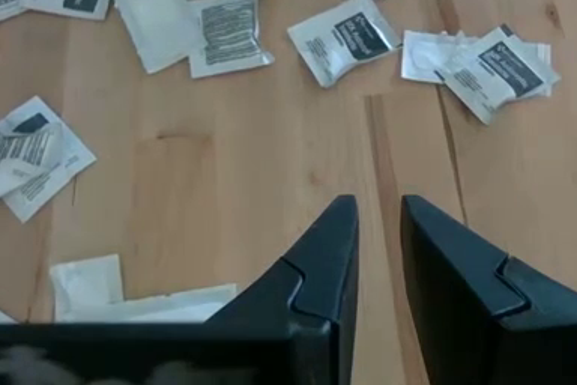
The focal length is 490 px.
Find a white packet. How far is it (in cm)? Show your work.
Location: (347, 36)
Edge pixels: (305, 59), (383, 17)
Size in pixels = sqrt((383 - 305)**2 + (59 - 17)**2) = 89 px
Actual size ~ 5.5 cm
Depth = focal length * actual size / size in pixels = 490 * 5.5 / 89 = 30.3 cm
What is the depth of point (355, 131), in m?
0.282
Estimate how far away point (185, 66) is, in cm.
29.6
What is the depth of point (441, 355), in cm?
8.2
